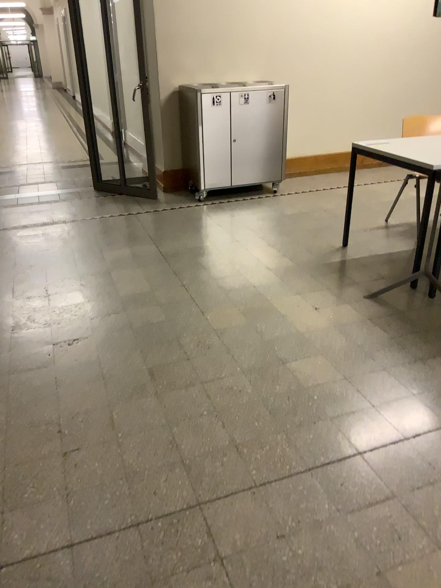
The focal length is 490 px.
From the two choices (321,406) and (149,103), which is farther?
(149,103)

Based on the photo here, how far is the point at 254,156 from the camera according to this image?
4.75 m

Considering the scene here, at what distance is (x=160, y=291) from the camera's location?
117 inches

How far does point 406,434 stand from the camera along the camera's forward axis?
184 cm

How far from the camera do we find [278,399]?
6.69 feet

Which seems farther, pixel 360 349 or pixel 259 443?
pixel 360 349

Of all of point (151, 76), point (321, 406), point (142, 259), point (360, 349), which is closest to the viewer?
point (321, 406)

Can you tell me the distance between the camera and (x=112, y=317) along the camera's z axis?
271 cm

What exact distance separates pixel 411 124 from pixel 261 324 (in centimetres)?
232

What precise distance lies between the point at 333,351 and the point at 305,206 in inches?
94.7

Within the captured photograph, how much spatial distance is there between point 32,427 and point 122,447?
1.30 feet

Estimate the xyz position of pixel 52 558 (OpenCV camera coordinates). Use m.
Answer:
(-0.48, 0.79, 1.43)

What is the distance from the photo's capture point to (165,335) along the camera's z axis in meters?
2.52

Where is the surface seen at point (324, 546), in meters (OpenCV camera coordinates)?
(0.30, 0.75, 1.43)

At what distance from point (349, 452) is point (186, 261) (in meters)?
1.91

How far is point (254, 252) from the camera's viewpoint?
11.4 feet

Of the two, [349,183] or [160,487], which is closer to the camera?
[160,487]

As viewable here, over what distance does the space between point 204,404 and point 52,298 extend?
1366mm

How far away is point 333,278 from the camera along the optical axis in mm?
3084

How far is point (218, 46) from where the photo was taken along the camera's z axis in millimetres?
4875

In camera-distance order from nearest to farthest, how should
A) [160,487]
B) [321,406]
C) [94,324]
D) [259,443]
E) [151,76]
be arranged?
[160,487] < [259,443] < [321,406] < [94,324] < [151,76]

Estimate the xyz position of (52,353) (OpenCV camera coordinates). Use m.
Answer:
(-0.81, 0.32, 2.39)

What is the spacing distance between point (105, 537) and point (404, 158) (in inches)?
98.0
